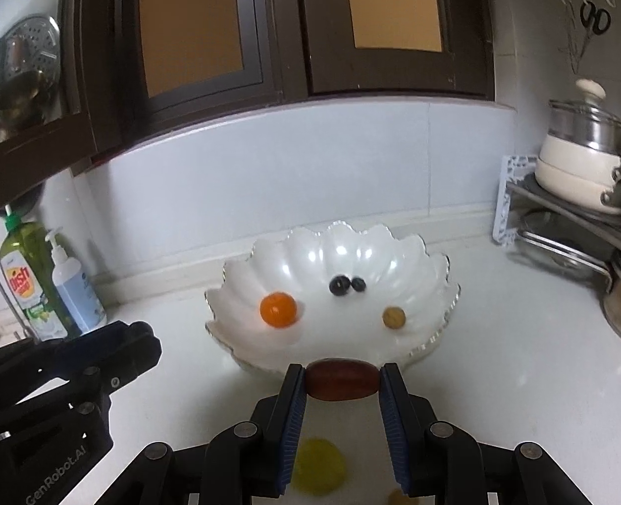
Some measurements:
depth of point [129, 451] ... 0.225 metres
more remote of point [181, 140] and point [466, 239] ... point [466, 239]
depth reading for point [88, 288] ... 0.397 metres
